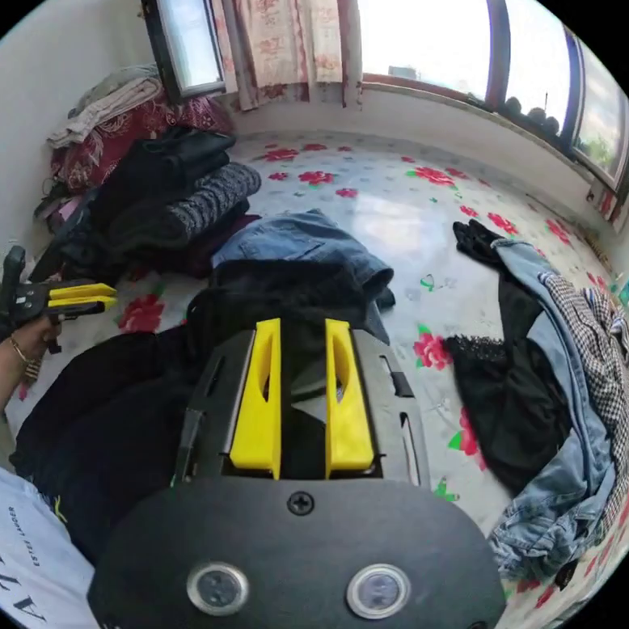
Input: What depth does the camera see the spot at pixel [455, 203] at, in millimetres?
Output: 800 mm
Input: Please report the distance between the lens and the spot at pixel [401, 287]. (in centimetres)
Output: 52.8 cm
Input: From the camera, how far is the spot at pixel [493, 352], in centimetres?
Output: 41.9 cm
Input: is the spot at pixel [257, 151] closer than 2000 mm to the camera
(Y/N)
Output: Y
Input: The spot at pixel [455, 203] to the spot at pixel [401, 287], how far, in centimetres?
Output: 62.7 cm
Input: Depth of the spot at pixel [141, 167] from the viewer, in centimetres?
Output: 31.2 cm
